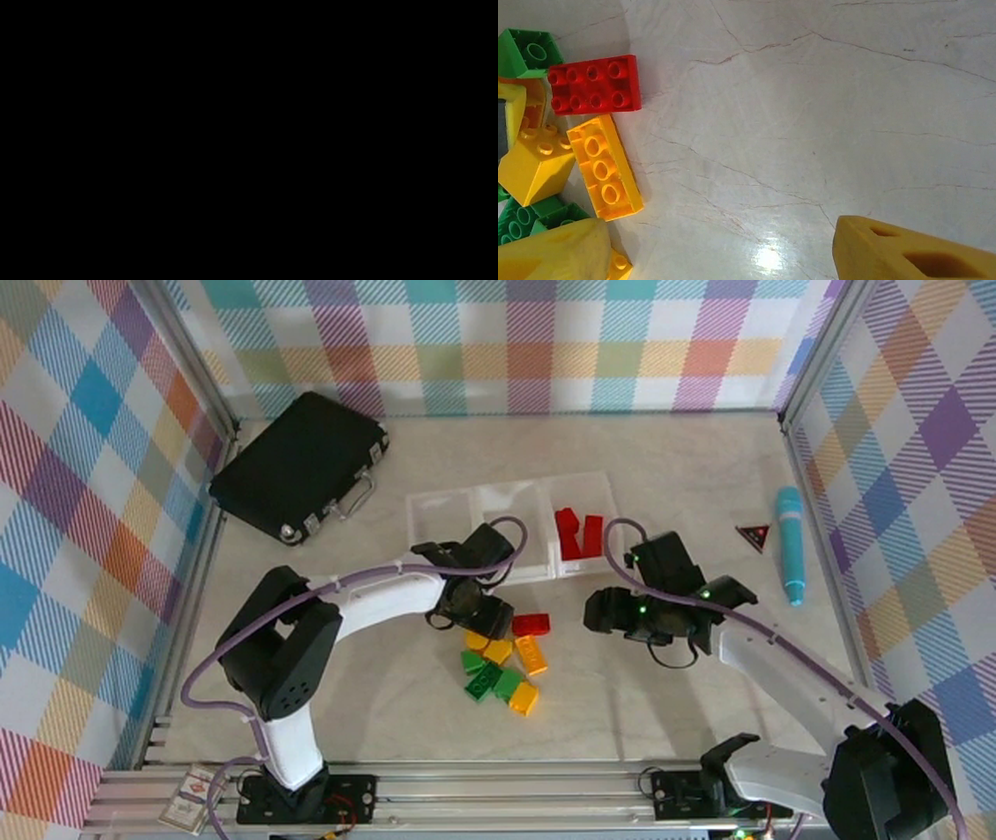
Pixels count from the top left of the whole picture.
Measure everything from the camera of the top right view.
Is the orange brick at 605,169 positioned less than 25 cm from the arm's fingertips? Return JSON. Answer: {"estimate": true}
The flat red brick at 594,83 closer than 23 cm to the fingertips? Return JSON. Answer: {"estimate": true}
